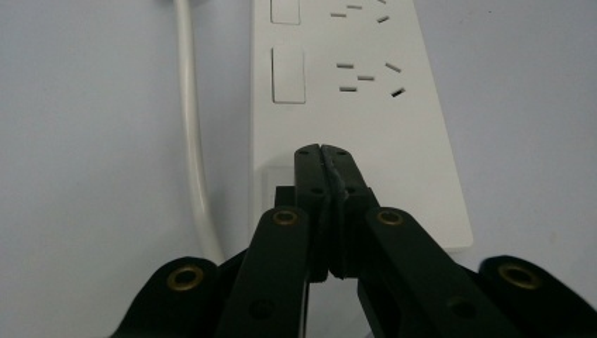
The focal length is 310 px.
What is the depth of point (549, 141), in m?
0.169
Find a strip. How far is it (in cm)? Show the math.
Position in the image: (401, 148)
Edges: (251, 126), (445, 126)
Size in pixels = 445 - 251 = 194 px
Real size ≈ 8.3 cm
Distance from the camera = focal length × real size / size in pixels = 310 × 8.3 / 194 = 13.3 cm
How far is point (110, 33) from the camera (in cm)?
15.8
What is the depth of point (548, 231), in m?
0.148
